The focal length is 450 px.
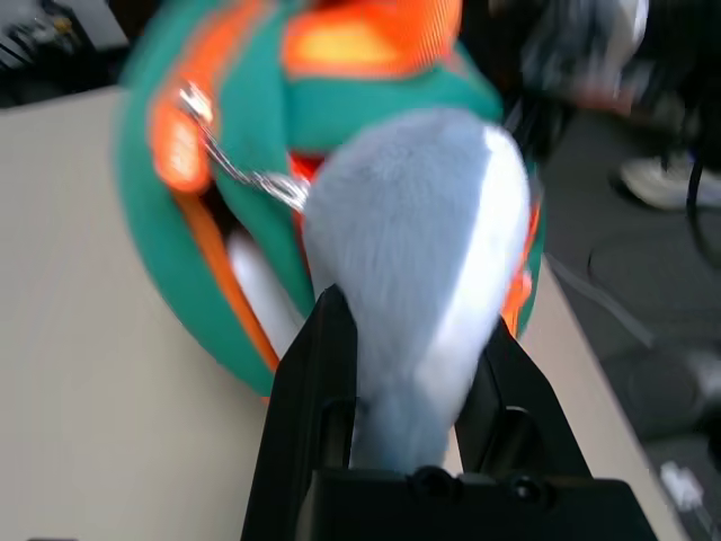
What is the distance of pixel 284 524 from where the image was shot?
0.062 metres

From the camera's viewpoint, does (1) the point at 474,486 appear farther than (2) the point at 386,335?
No

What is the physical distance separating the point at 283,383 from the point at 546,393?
52 millimetres

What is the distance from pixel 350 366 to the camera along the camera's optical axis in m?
0.090

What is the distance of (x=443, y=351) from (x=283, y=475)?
0.133ft

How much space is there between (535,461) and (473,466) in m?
0.017

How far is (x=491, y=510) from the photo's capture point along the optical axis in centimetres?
5.9

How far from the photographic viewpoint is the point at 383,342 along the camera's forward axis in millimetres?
99

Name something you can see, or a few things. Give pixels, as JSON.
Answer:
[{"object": "pencil case", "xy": [265, 296]}]

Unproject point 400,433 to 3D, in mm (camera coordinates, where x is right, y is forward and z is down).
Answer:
(9, 95, 34)

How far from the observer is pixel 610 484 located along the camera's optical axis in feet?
0.213

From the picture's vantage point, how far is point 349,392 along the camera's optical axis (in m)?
0.084

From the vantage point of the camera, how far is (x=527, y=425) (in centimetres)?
8.2

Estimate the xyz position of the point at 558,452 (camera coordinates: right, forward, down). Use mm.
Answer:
(34, 75, 30)

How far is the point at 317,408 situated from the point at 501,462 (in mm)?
40

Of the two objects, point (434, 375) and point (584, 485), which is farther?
point (434, 375)

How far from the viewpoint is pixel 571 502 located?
61 mm
